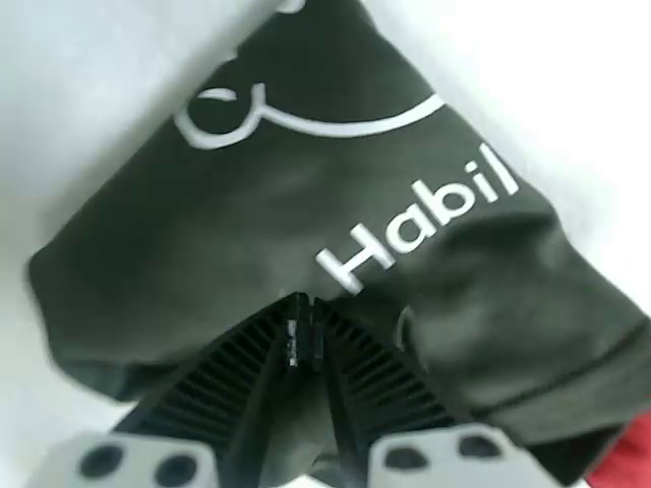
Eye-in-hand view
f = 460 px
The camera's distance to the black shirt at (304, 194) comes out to 14 centimetres.
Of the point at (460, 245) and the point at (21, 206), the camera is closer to the point at (460, 245).
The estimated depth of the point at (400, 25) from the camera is 14 centimetres.
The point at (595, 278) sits 14 centimetres from the camera.
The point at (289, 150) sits 13 centimetres from the camera.
